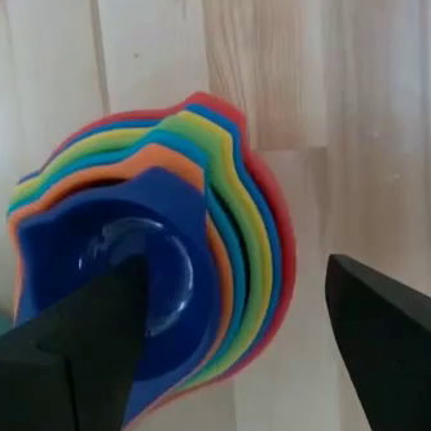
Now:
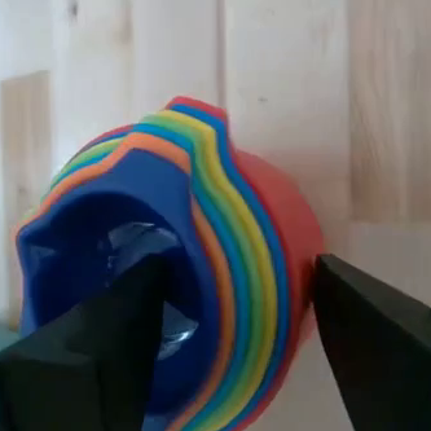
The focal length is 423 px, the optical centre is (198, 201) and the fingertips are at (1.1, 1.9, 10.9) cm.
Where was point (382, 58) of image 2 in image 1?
[230, 21]
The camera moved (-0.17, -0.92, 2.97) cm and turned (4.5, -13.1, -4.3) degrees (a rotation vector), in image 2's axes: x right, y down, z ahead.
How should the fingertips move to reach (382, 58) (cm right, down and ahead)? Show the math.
Match in image 1: (230, 21)
Lens distortion: small
Without the rotation = (230, 21) rotated by (-4.5, 13.1, 4.3) degrees = (341, 58)
Disparity in x = 341 - 382 = -41 px
Pixels from centre = 341 - 198 = 143 px
Depth = (focal length × move right - pixels from centre × move ahead) / disparity = (423 × (-0.17) - 143 × 2.97) / (-41) = (-71.91 - 424.71) / (-41) = -496.62 / (-41) = 12.1 cm
Right of the camera = (x - centre x) × depth / focal length = (382 - 198) × 12.1 / 423 = 5.3 cm
Down from the camera = (y - centre y) × depth / focal length = (58 - 201) × 12.1 / 423 = -4.1 cm
From the fingertips = (right, down, depth) - fingertips = (5.3, -4.1, 12.1) - (1.1, 1.9, 10.9) = (4.2, -6.0, 1.2) cm
Between the fingers? no
